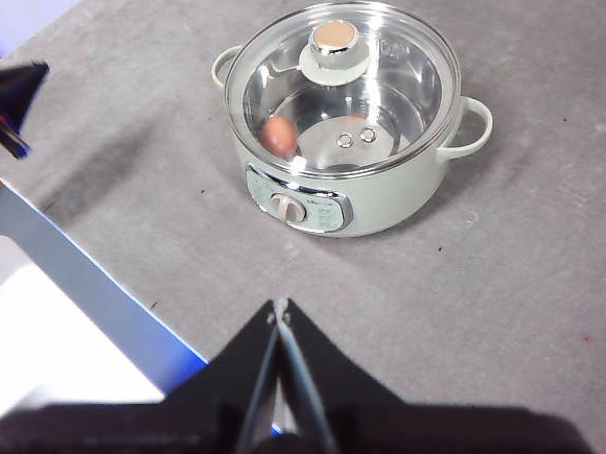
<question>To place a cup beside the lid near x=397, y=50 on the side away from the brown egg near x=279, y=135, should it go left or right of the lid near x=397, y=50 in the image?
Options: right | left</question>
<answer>right</answer>
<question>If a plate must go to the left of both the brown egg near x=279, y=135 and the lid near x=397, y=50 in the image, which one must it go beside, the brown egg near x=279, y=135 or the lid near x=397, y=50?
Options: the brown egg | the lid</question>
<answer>the brown egg</answer>
